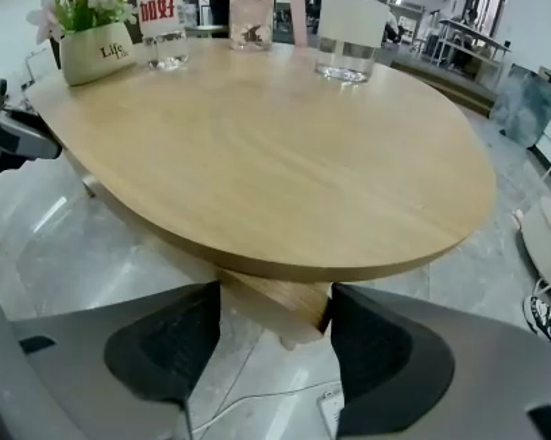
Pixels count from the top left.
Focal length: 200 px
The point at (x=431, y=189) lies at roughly 94 millimeters from the camera.
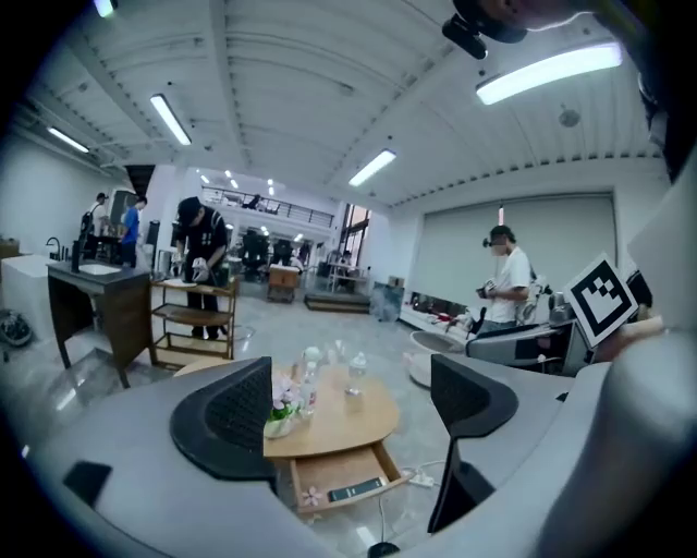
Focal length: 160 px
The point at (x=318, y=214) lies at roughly 5022 millimeters from the camera.
